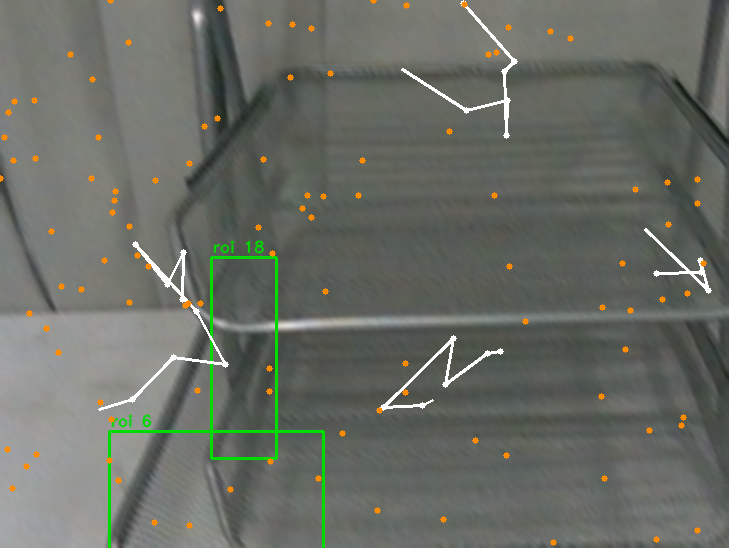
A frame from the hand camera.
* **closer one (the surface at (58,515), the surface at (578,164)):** The surface at (58,515).
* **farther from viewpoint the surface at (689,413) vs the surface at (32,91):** The surface at (32,91).
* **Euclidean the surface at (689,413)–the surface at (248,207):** 294mm.
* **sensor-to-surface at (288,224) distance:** 623mm.
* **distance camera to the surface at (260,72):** 674mm.
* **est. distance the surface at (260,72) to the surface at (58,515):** 323mm.
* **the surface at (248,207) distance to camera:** 551mm.
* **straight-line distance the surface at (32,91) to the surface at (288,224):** 214mm.
